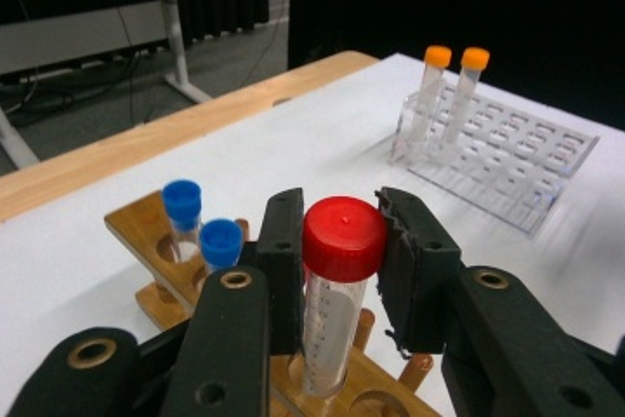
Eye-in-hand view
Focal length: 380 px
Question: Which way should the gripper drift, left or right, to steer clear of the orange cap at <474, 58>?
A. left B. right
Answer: A.

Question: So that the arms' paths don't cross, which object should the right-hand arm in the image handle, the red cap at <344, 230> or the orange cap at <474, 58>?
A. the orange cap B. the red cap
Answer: A.

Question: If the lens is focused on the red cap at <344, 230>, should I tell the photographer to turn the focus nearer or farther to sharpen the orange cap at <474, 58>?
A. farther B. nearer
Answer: A.

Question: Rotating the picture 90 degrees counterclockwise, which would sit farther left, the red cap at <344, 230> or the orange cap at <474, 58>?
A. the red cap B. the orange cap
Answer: B.

